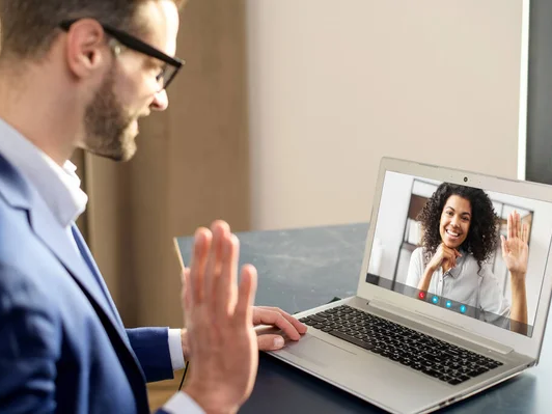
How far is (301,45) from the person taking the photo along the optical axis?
2243mm

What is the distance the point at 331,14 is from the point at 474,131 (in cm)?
59

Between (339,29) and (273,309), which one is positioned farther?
(339,29)

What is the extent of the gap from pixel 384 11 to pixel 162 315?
1.24 meters

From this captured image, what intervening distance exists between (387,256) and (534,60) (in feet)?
4.49

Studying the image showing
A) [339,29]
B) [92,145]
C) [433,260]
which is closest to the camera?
[92,145]

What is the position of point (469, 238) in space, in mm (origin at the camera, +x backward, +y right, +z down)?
(-1038, 292, 47)

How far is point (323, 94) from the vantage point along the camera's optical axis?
2271mm

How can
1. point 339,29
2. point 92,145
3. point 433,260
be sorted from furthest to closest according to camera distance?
1. point 339,29
2. point 433,260
3. point 92,145

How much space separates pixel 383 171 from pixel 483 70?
3.74ft

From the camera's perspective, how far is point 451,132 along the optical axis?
223cm

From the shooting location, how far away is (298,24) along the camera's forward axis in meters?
2.23

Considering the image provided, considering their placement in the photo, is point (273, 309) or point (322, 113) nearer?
point (273, 309)

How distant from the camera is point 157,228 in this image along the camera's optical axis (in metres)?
2.29

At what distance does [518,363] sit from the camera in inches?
37.7

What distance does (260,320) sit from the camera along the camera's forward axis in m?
1.08

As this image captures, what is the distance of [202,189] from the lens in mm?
2277

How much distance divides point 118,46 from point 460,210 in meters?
0.56

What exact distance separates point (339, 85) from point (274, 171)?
1.19 feet

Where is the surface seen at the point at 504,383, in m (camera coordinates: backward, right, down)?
(-0.94, 0.31, 0.24)

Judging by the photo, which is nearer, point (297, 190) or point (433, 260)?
point (433, 260)

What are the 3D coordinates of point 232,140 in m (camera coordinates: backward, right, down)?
(-2.25, -0.14, -0.22)

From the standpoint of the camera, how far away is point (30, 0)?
843 mm
